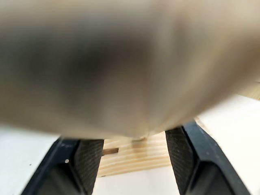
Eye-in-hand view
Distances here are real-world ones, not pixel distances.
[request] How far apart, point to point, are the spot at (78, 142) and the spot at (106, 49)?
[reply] roughly 4.5cm
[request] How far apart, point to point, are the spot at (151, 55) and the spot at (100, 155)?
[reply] roughly 7.4cm
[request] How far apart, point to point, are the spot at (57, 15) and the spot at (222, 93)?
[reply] roughly 7.9cm
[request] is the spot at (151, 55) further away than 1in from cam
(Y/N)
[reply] Y.
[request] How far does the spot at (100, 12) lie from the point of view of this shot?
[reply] The camera is 3.7cm from the spot at (100, 12).
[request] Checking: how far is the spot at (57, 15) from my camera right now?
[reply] It's 3.8cm away.
